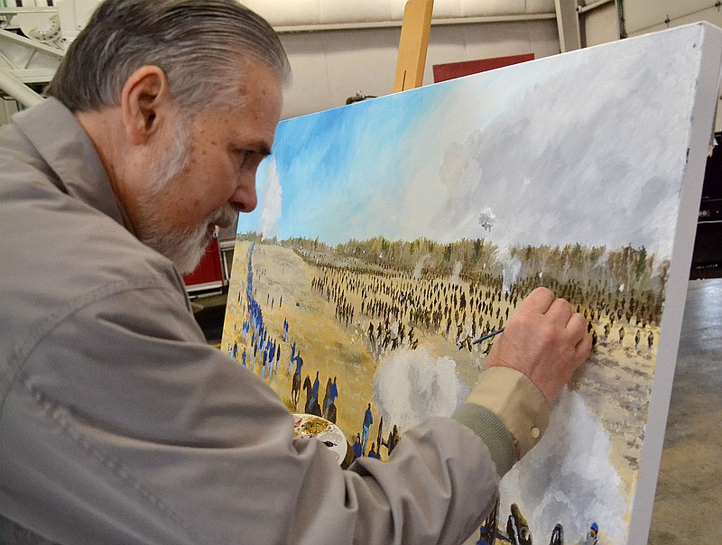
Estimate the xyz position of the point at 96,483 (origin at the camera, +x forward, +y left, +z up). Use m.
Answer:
(0.57, 0.27, -0.21)

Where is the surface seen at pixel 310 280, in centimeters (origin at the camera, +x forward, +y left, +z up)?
(153, 14, -2)

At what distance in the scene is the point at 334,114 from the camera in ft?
5.10

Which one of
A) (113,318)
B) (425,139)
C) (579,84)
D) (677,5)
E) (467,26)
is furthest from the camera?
(467,26)

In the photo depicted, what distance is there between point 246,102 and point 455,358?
1.86 ft

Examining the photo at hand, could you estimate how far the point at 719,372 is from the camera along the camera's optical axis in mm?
3246

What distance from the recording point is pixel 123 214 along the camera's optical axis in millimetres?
833

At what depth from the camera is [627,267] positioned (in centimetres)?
76

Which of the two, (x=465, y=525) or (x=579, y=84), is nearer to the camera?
(x=465, y=525)

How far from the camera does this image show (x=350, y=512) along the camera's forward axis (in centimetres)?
65

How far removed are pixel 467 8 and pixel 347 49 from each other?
1207 millimetres

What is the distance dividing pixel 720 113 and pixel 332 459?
4.65 meters

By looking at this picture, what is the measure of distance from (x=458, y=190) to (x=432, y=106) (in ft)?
0.73

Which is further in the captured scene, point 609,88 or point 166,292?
point 609,88

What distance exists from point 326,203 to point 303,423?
570 mm

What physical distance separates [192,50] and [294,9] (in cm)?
437

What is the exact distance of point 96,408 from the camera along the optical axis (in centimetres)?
57

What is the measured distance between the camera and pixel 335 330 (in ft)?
4.55

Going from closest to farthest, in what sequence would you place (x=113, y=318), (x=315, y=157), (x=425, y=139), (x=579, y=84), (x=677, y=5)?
(x=113, y=318) → (x=579, y=84) → (x=425, y=139) → (x=315, y=157) → (x=677, y=5)

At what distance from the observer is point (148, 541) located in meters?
0.59

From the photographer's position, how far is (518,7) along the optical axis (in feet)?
17.5

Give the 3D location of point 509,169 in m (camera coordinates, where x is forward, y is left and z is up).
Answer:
(0.95, -0.25, 0.17)
